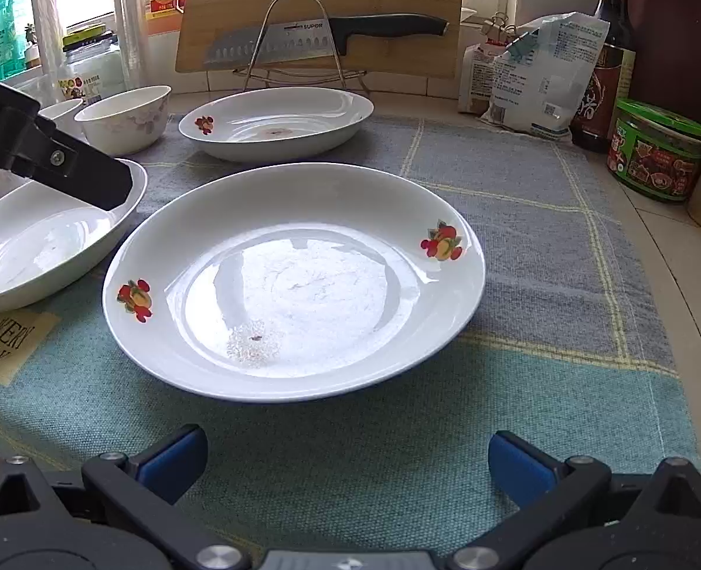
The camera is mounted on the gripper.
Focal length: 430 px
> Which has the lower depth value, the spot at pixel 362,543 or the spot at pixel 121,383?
The spot at pixel 362,543.
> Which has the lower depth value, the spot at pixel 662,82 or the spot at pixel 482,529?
The spot at pixel 482,529.
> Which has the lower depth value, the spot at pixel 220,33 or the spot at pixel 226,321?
The spot at pixel 226,321.
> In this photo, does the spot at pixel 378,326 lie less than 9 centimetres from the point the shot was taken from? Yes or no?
No.
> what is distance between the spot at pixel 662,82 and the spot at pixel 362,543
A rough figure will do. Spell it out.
Fifty-one centimetres.
